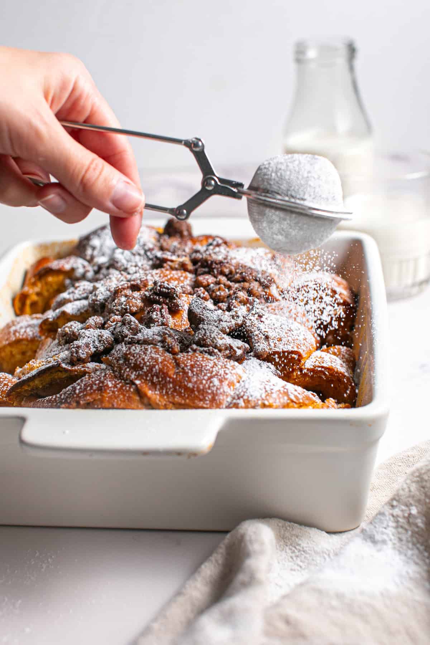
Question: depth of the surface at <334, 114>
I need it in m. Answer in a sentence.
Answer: The distance between the lens and the surface at <334, 114> is 0.994 metres.

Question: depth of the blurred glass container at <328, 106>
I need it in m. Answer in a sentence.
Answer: The distance between the lens and the blurred glass container at <328, 106> is 0.993 metres.

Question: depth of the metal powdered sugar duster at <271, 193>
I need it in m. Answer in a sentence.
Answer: The distance between the lens and the metal powdered sugar duster at <271, 193> is 0.592 metres.

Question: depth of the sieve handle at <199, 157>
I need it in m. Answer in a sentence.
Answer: The distance between the lens and the sieve handle at <199, 157> is 0.609 metres.

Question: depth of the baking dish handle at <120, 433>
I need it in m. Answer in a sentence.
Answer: The distance between the lens and the baking dish handle at <120, 433> is 0.524 metres.

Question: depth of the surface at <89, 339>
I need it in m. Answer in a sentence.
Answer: The distance between the lens and the surface at <89, 339> is 0.615 metres.

